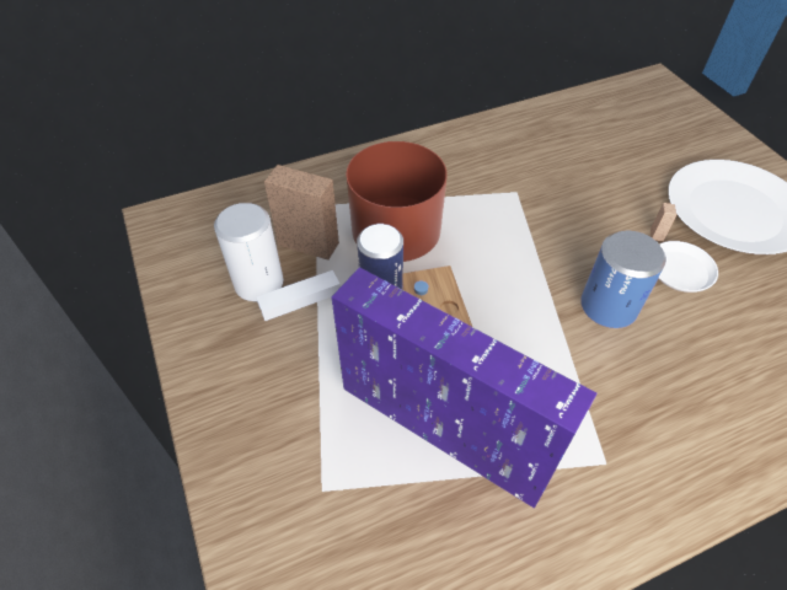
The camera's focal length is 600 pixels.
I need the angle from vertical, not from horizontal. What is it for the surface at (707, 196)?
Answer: 90°
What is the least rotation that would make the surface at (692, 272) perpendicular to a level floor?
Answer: 90°
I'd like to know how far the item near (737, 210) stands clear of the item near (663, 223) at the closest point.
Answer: 3 cm
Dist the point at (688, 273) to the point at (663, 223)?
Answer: 8 cm
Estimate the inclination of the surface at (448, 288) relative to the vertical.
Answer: 90°
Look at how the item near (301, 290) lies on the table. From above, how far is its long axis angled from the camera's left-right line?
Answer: 25°
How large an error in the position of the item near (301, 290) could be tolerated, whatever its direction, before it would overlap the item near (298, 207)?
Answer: 4 cm
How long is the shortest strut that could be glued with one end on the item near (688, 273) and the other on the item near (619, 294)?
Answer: 4 cm
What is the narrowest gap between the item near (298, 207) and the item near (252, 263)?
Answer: 4 cm
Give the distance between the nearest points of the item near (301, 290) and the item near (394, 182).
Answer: 6 cm
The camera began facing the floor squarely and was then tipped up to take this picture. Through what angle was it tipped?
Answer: 38°
